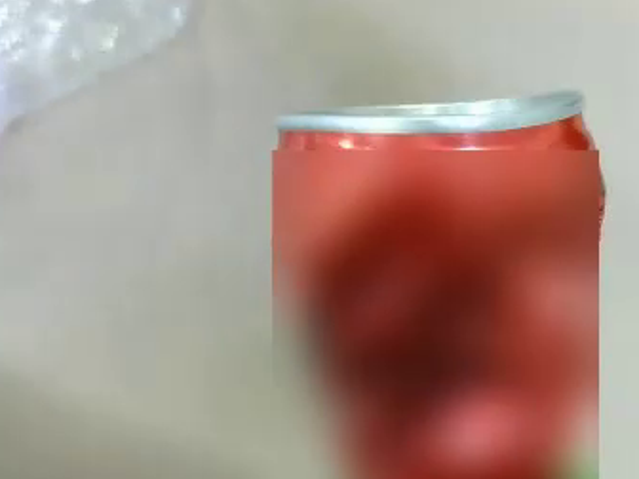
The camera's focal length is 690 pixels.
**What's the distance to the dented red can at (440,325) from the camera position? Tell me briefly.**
In camera coordinates, the dented red can at (440,325) has a depth of 9.9 centimetres.

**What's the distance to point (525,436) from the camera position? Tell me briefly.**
In camera coordinates, point (525,436) has a depth of 10.2 centimetres.

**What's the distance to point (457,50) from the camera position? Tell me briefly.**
In camera coordinates, point (457,50) has a depth of 19.4 centimetres.

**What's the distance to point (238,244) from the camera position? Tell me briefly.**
In camera coordinates, point (238,244) has a depth of 20.7 centimetres.

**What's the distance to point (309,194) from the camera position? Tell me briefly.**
In camera coordinates, point (309,194) has a depth of 9.9 centimetres.

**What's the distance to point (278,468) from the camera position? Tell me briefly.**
In camera coordinates, point (278,468) has a depth of 22.2 centimetres.

